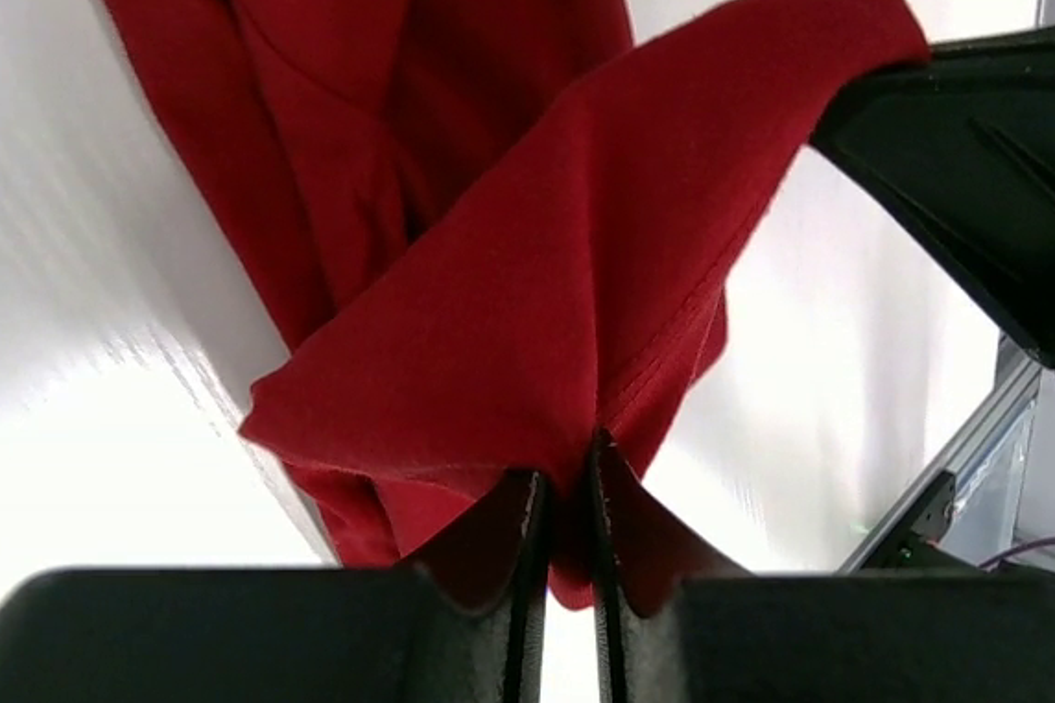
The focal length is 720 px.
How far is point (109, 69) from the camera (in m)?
0.156
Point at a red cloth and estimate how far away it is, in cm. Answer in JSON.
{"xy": [489, 209], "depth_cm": 14.5}
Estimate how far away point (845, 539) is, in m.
0.516
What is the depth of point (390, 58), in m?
0.174
